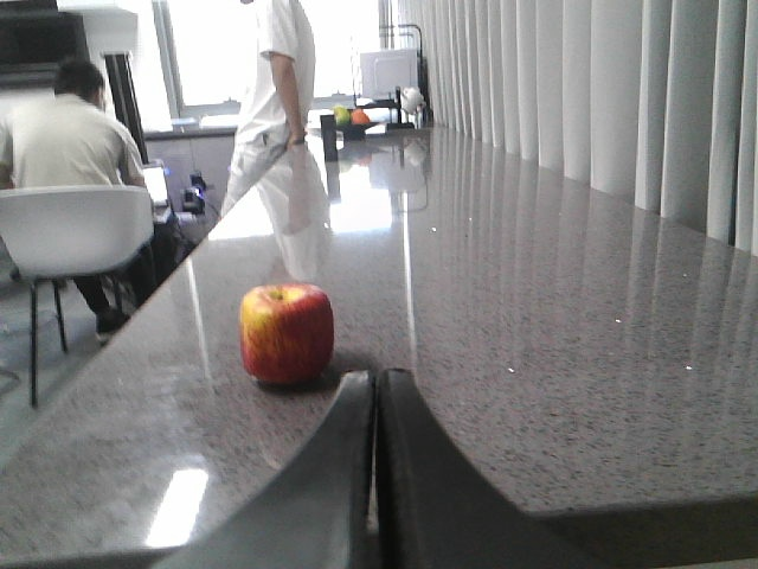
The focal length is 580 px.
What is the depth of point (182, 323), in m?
0.571
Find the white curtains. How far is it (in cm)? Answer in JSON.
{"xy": [663, 96], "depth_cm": 83.1}
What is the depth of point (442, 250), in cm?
75.3
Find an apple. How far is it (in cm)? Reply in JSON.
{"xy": [286, 334], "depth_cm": 40.2}
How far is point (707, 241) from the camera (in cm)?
70.2
